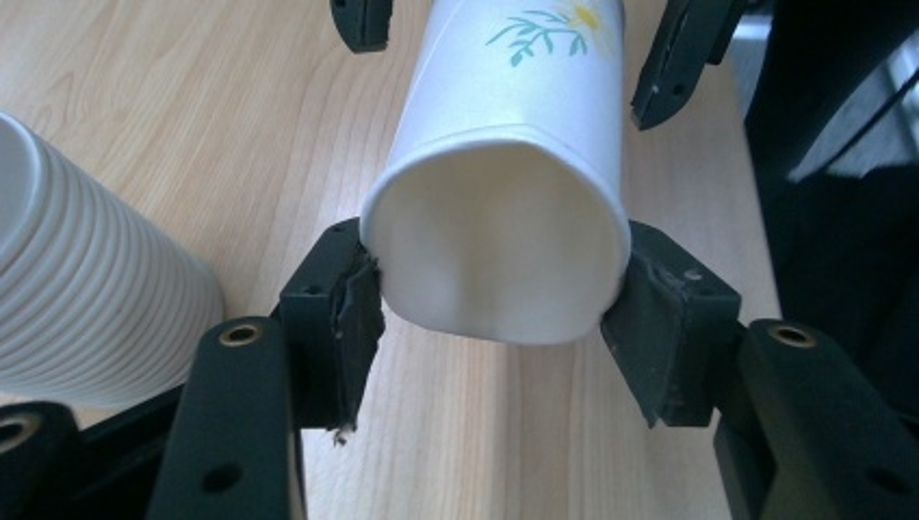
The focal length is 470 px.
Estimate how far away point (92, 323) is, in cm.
14.3
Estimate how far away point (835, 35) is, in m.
0.308
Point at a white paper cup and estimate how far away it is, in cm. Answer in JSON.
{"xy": [495, 222], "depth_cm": 9.3}
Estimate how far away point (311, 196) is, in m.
0.234
